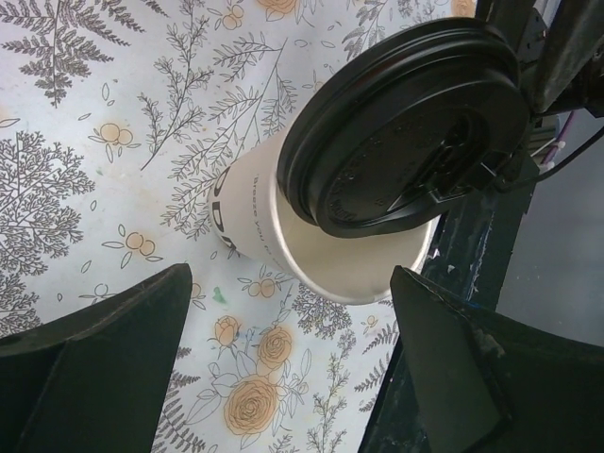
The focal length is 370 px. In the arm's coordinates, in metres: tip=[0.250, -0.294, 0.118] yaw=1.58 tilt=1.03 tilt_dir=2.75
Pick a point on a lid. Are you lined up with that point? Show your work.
Lid: pixel (413, 127)
Spot straight below the gripper: (291, 274)
Gap right in the picture ≈ 0.006 m
Gap up in the picture ≈ 0.047 m
Picture right, in the arm's axes = (cos(yaw), sin(yaw)) = (cos(1.58), sin(1.58)) = (-0.009, 1.000)
Picture up, in the arm's axes = (-sin(yaw), cos(yaw)) = (-1.000, -0.009)
Move = gap right × picture right + gap up × picture up = 0.006 × (-0.009, 1.000) + 0.047 × (-1.000, -0.009) = (-0.047, 0.006) m
New position = tip + move = (0.250, -0.294) + (-0.047, 0.006) = (0.203, -0.288) m
Distance to move = √((-0.047)² + 0.006²) = 0.047 m
Lined up (within 0.02 m)? 0.047 ≥ 0.02, so no
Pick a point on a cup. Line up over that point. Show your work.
Cup: pixel (346, 271)
Spot straight below the gripper: (291, 274)
Gap right in the picture ≈ 0.030 m
Gap up in the picture ≈ 0.001 m
Picture right, in the arm's axes = (cos(yaw), sin(yaw)) = (cos(1.58), sin(1.58)) = (-0.009, 1.000)
Picture up, in the arm's axes = (-sin(yaw), cos(yaw)) = (-1.000, -0.009)
Move = gap right × picture right + gap up × picture up = 0.030 × (-0.009, 1.000) + 0.001 × (-1.000, -0.009) = (-0.001, 0.030) m
New position = tip + move = (0.250, -0.294) + (-0.001, 0.030) = (0.249, -0.264) m
Distance to move = √((-0.001)² + 0.030²) = 0.030 m
Lined up already (within 0.02 m)? 0.030 ≥ 0.02, so no
